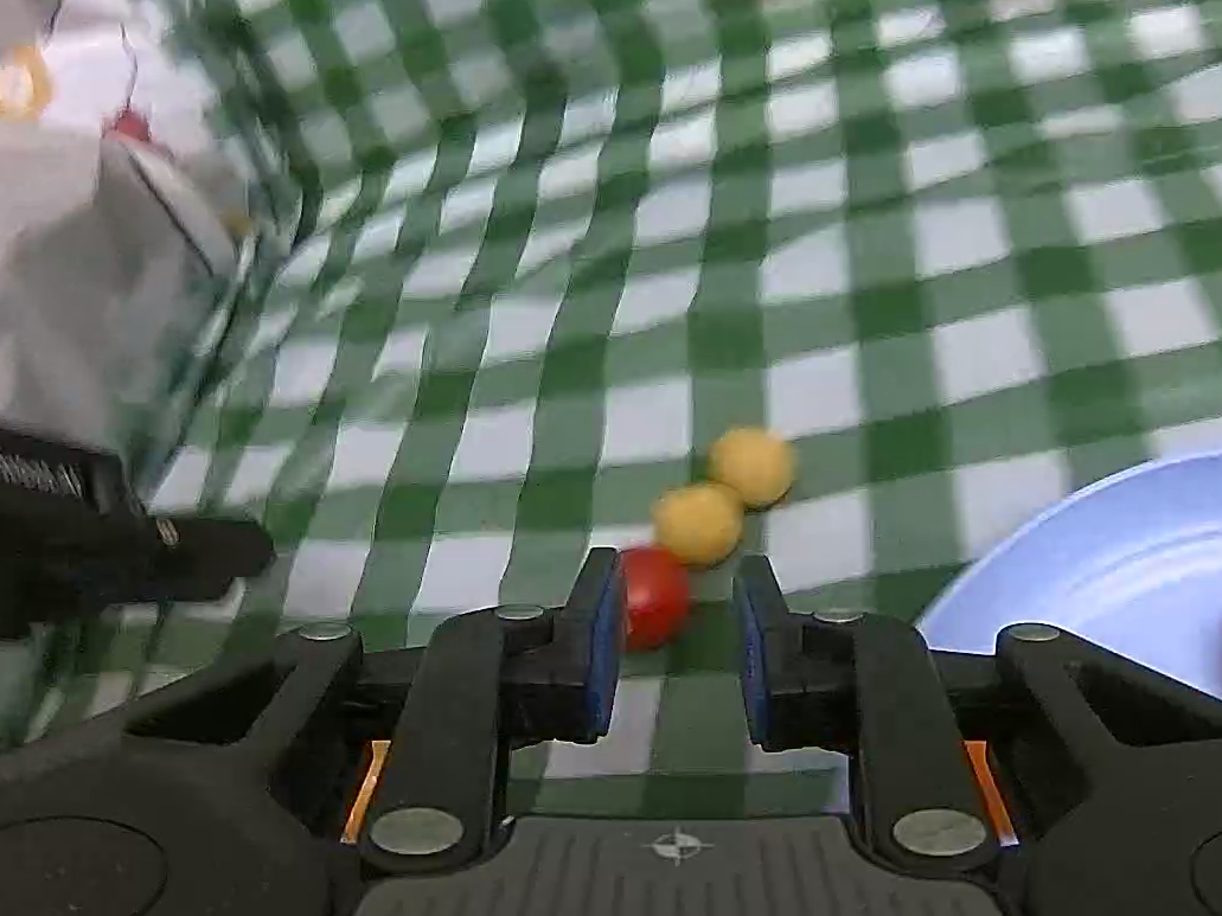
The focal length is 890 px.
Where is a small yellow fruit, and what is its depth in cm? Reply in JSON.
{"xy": [697, 521], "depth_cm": 26.8}
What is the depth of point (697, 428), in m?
0.312
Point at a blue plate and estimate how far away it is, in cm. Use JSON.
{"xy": [1158, 564], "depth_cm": 20.6}
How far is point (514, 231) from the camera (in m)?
0.437
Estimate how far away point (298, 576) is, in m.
0.318
